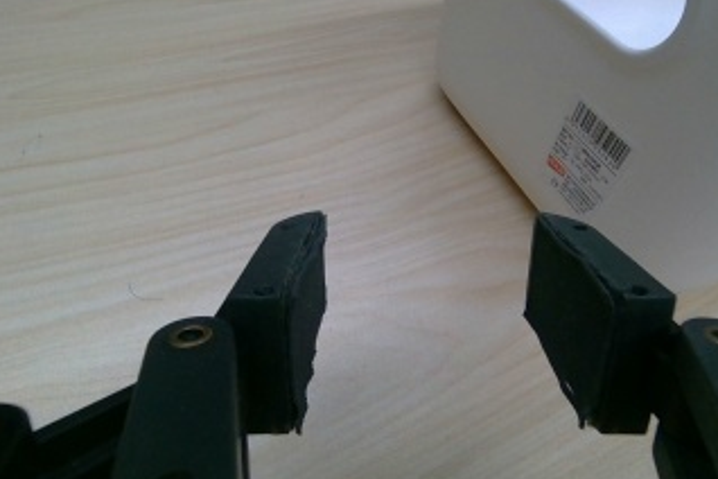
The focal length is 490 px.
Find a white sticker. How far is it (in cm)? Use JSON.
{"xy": [590, 154], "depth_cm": 16.0}
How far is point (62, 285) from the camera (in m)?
0.170
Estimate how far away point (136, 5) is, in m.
0.285
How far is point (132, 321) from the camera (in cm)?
16.4
